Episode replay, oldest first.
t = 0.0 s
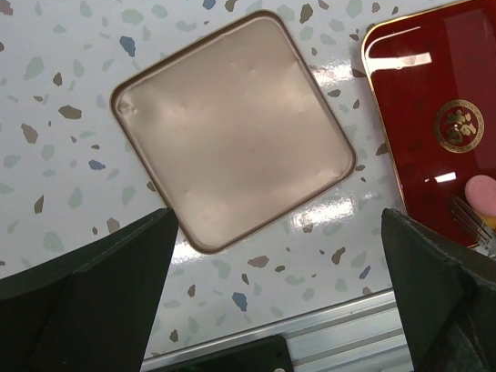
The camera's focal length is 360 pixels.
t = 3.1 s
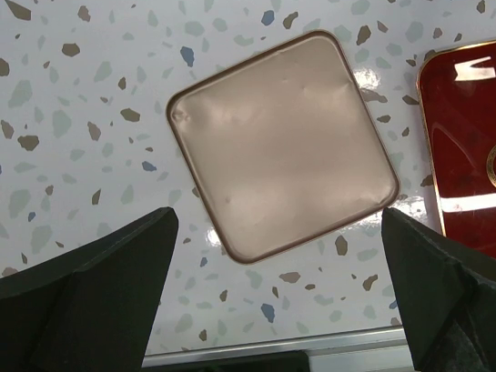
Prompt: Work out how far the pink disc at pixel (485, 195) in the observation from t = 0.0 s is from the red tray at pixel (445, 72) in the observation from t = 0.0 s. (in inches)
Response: About 5.1 inches.

